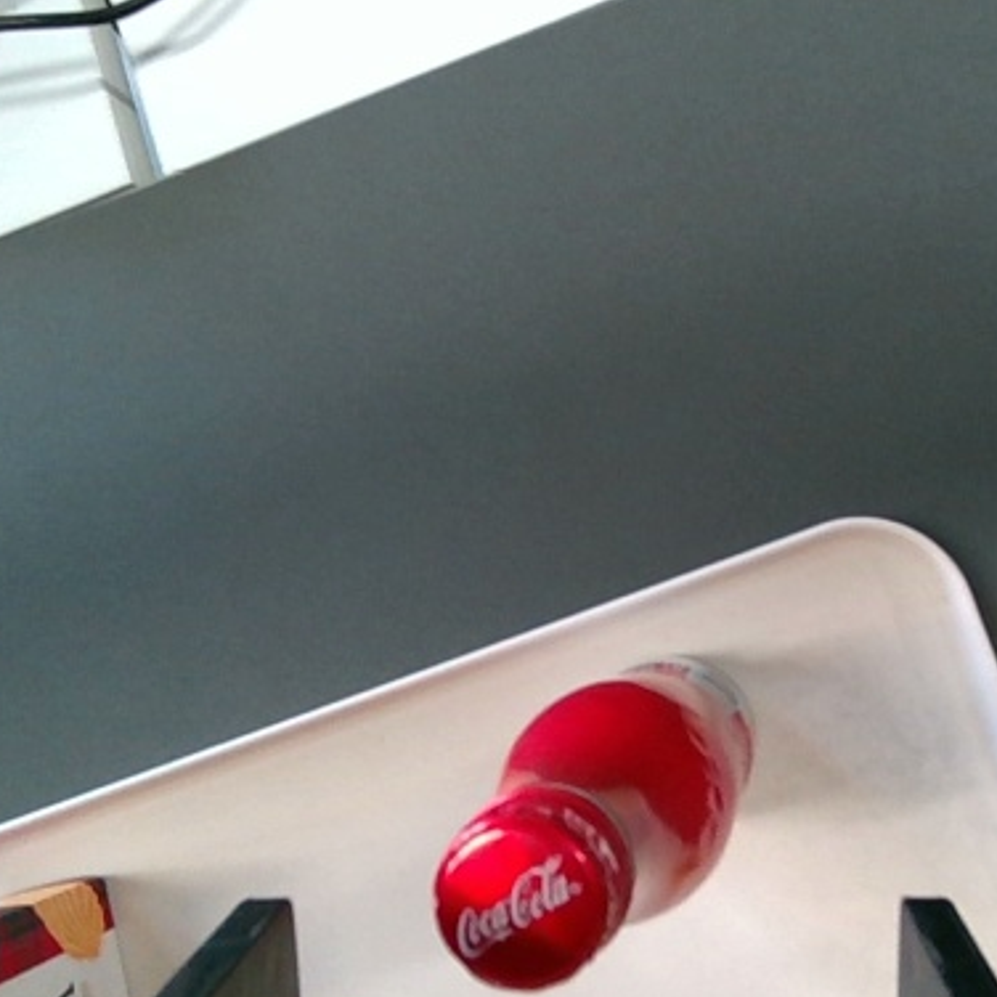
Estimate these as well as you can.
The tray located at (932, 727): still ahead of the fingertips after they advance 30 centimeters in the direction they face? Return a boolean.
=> False
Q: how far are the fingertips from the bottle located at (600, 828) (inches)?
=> 0.5 inches.
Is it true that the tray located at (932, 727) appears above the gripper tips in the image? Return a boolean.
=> True.
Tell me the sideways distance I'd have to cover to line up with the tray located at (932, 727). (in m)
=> 0.096 meters right.
